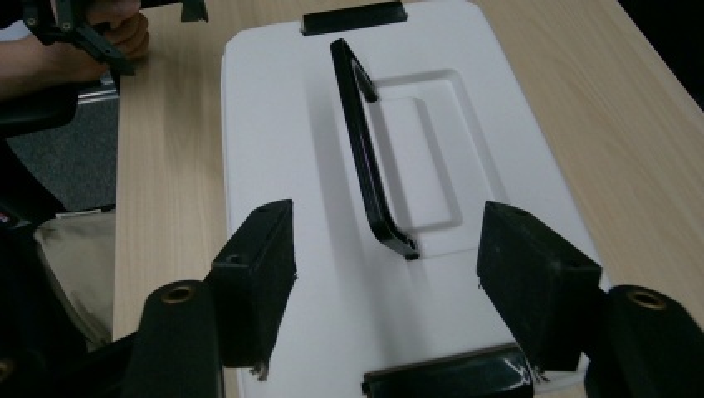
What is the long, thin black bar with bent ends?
A carrying handle
how far away is the point at (x=696, y=169) from the camera in this shot
Give it in inches.
13.7
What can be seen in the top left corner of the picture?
A person's hand is there, next to a black mechanical device.
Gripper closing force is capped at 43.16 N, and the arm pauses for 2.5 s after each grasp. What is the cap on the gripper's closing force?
43.16 N
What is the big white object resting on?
It is resting on a light wood-grain table.
what's the real distance the point at (x=573, y=174) to the handle at pixel (x=366, y=158)
Give it in inches.
11.3
What distance separates the handle at pixel (x=366, y=158) from the camera? Give it in inches.
6.0
